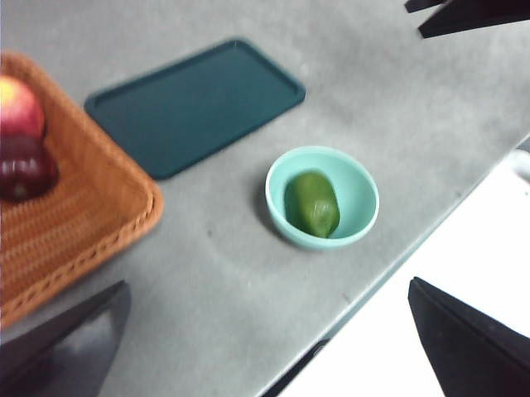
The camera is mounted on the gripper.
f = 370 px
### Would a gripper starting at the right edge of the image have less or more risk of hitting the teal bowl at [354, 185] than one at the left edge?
More

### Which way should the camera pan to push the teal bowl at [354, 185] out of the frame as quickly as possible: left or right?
Left

